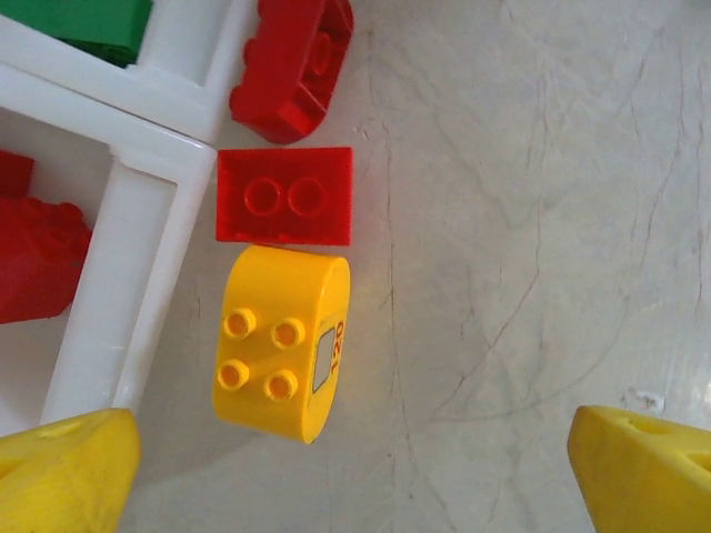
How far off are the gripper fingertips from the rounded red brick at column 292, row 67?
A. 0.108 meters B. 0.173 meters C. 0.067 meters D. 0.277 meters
A
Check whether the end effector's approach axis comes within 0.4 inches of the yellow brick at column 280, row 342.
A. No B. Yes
A
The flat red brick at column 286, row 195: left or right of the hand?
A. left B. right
A
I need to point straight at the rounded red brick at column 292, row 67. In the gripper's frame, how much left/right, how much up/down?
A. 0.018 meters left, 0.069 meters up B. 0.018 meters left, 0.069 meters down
A
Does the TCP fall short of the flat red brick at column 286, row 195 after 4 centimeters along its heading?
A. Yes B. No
A
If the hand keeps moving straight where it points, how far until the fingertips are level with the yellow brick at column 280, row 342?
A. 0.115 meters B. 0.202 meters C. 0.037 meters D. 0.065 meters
C
